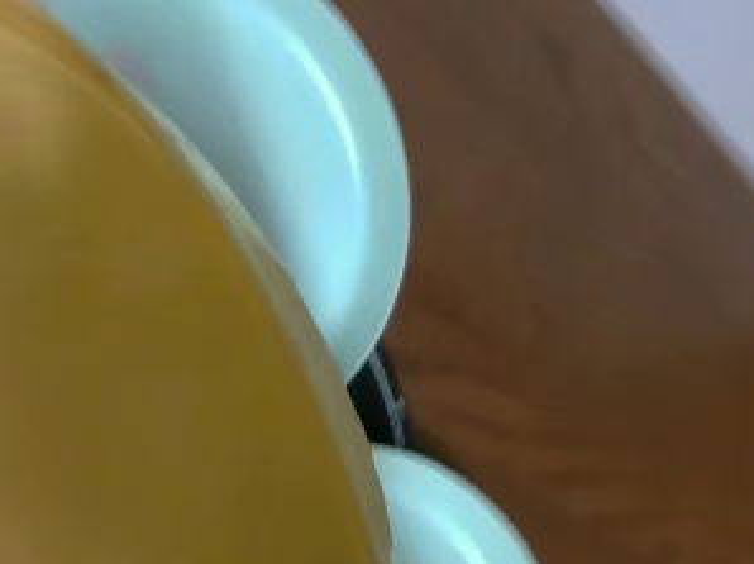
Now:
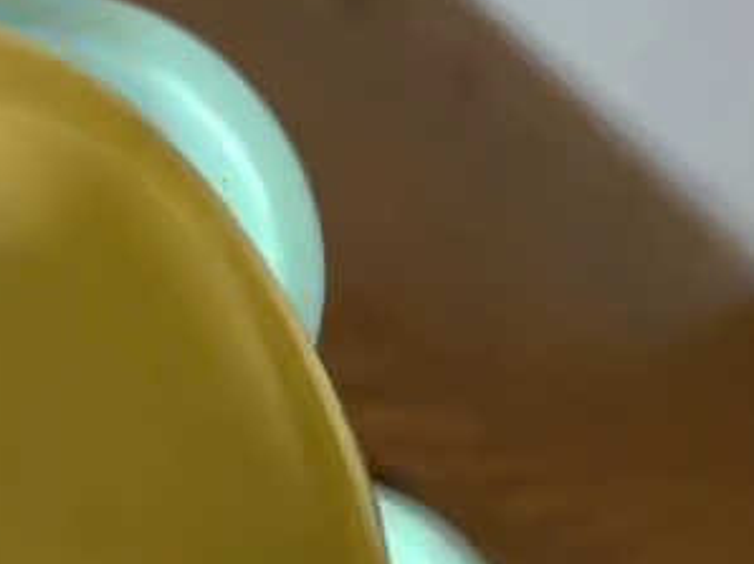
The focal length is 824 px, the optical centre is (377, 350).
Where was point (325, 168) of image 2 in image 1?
[414, 133]
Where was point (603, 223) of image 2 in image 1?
[686, 219]
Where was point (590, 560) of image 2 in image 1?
[636, 561]
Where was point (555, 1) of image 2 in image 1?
out of view
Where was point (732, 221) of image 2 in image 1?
out of view
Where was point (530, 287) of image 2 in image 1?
[605, 276]
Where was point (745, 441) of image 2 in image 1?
out of view
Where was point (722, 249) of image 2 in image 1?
out of view
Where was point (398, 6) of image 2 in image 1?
out of view
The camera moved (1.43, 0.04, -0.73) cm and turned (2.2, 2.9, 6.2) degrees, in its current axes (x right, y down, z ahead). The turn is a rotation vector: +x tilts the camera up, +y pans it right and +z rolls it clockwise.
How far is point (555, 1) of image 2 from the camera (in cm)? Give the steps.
Match in image 1: out of view, so can't triangulate
Estimated depth ~ 58.5 cm
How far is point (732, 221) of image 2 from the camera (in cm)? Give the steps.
Match in image 1: out of view, so can't triangulate
Estimated depth ~ 76.0 cm
